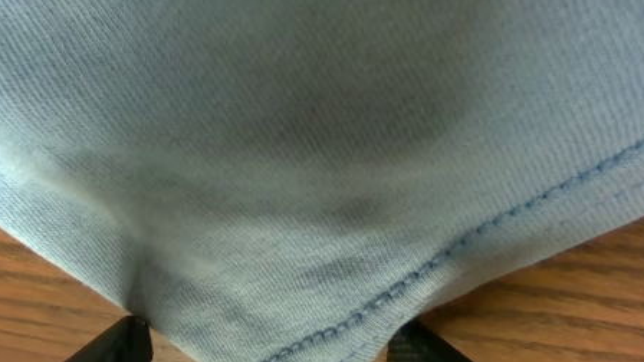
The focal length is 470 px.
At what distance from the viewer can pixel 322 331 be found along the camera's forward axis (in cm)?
9.8

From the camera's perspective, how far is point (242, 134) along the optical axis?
71 mm

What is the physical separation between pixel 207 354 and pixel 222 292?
0.060ft

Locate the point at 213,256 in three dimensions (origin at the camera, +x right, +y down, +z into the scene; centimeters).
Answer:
(-2.1, 1.5, 8.9)

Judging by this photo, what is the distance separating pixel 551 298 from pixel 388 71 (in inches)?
2.19

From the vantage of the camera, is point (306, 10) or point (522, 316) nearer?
point (306, 10)

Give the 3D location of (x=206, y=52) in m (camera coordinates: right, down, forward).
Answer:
(-0.016, -0.018, 0.064)

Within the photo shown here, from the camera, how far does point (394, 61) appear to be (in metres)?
0.064

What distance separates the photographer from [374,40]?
6.2 cm

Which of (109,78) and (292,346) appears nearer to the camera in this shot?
(109,78)

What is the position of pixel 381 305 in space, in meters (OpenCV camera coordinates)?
(0.011, 0.024, 0.093)

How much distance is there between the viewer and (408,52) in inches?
2.48

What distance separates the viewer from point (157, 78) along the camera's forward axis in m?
0.066

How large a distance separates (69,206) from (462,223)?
0.070m

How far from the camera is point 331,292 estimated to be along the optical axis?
93 mm

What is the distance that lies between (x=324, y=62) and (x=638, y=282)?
68 mm

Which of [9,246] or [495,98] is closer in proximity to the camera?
[495,98]

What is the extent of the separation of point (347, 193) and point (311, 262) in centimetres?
1.8

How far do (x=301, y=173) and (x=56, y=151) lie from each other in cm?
4.1

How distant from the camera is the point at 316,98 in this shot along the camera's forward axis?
0.220 feet

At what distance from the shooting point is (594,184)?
0.247 ft
